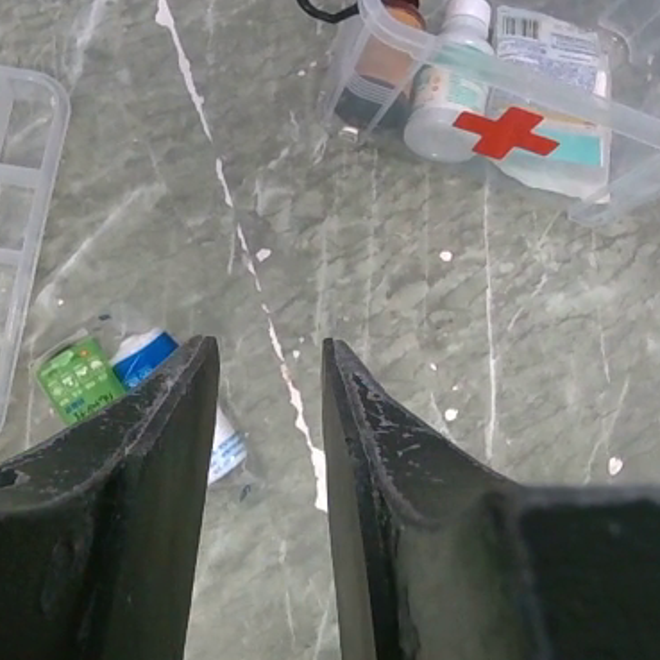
From the camera, how far is the green packet at (77, 380) (cm)?
Answer:
34.8 cm.
Is the green packet at (77, 380) right of the gripper or left of it?
Answer:
Confirmed: left.
